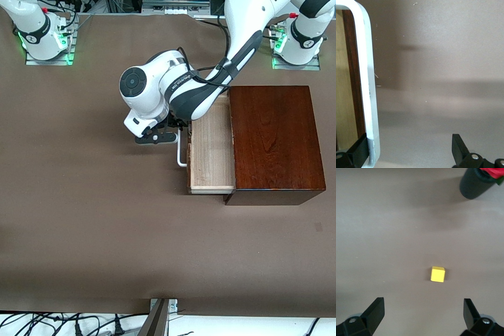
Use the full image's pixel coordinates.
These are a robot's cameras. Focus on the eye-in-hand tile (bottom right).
Centering the claw on the black vase near (475, 184) means moving it 5 inches right and 9 inches up.
From the fingertips, the distance to the yellow block near (437, 274) comes to 15 inches.
